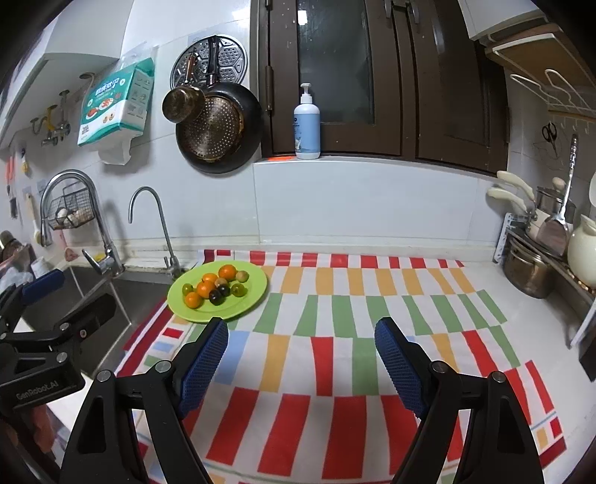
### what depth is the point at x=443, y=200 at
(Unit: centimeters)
about 50.3 cm

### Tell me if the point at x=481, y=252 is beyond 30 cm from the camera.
yes

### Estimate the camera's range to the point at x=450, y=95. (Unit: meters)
about 0.417 m

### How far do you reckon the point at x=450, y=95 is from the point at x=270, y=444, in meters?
about 0.832 m

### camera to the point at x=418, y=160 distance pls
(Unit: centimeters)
about 52.3 cm

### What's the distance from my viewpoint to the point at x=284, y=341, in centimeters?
about 35.3 cm

